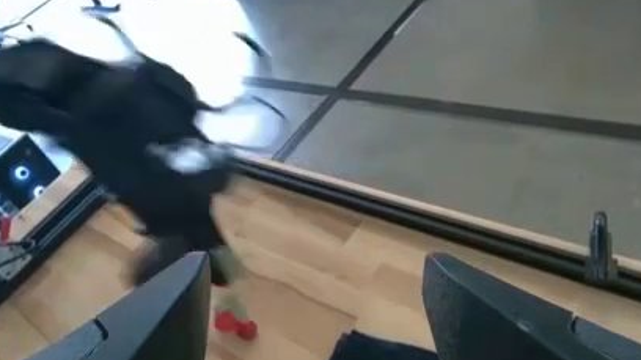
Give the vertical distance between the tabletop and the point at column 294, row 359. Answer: roughly 0.0cm
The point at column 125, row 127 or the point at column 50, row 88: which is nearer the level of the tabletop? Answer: the point at column 125, row 127
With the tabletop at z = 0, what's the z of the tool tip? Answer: roughly 39.6cm
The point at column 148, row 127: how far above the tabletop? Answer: roughly 28.0cm
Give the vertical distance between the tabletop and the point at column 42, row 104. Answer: roughly 32.3cm
